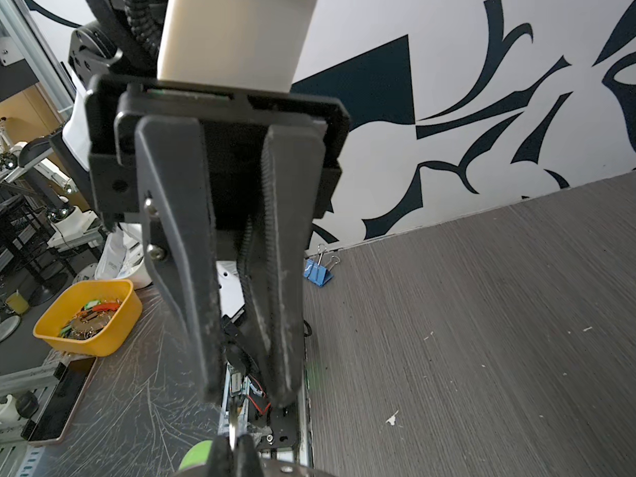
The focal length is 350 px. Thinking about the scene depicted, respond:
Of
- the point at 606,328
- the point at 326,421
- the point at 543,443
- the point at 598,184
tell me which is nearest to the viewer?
the point at 543,443

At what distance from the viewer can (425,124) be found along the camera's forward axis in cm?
66.6

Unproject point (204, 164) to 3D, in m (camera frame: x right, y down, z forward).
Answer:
(-0.036, -0.022, 0.105)

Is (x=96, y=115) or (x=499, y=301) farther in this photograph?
(x=499, y=301)

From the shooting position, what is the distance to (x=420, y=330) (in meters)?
0.53

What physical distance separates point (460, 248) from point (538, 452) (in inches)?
11.71

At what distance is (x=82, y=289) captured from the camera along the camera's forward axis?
72.5 cm

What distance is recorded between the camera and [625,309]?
0.50 metres

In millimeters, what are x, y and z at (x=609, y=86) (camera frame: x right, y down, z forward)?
(425, -214, 670)

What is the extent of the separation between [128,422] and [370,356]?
39.1 cm

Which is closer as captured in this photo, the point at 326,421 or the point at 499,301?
the point at 326,421

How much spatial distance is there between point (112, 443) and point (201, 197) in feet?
1.86

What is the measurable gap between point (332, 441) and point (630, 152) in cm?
67.8

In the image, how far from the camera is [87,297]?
0.73 m

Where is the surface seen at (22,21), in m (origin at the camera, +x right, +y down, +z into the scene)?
(-0.459, -0.322, 0.461)

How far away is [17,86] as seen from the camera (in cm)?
55.6

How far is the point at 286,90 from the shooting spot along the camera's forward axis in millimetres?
148

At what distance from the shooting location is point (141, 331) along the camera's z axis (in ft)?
2.12

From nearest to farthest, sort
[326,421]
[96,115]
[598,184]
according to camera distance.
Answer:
1. [96,115]
2. [326,421]
3. [598,184]

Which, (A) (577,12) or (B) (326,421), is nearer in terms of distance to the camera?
(B) (326,421)

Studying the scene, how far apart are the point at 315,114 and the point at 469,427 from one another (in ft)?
1.32

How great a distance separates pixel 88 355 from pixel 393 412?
58.1 cm

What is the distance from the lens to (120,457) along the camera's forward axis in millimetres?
456
